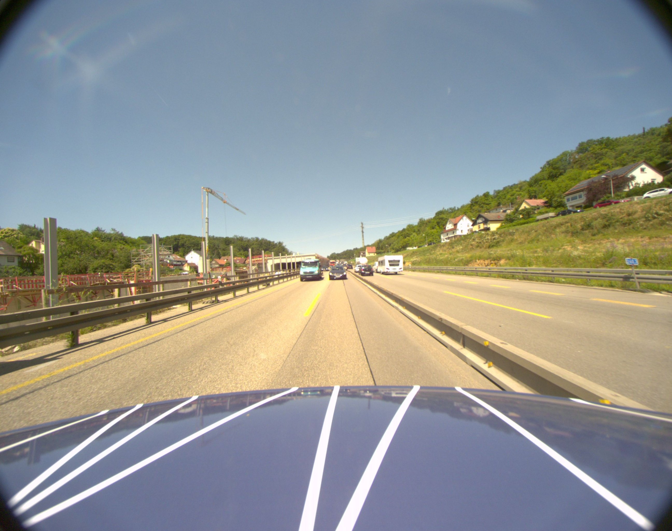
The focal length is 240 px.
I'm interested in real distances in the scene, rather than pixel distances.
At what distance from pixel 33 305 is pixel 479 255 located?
167 ft

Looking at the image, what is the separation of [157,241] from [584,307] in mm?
20017

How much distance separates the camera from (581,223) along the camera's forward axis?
3576 centimetres

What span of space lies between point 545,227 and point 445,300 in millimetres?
47346

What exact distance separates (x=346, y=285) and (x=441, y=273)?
52.9ft

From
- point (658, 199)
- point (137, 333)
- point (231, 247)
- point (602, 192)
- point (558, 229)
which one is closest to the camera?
point (137, 333)

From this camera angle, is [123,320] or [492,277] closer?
[123,320]

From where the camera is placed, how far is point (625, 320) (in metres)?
6.16

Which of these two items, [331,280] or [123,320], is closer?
[123,320]

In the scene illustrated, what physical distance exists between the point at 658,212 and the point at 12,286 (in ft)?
231

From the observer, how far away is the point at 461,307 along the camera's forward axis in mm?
8598

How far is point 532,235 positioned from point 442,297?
45.6 m

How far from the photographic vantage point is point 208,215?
7770 cm

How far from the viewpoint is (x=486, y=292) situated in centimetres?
1205

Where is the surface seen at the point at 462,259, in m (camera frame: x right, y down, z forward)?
(18.29, -1.28, 34.58)

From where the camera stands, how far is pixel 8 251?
6032 cm

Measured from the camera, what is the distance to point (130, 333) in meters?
6.60

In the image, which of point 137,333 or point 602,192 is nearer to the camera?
point 137,333

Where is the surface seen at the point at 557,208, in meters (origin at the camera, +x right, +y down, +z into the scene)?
(63.51, -17.25, 68.09)

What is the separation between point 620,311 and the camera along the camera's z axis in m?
7.21

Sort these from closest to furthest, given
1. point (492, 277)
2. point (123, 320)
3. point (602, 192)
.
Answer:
point (123, 320) < point (492, 277) < point (602, 192)

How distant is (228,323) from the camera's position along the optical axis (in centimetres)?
735

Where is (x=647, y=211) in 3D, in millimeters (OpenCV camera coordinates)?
(38594, -7051, 29398)
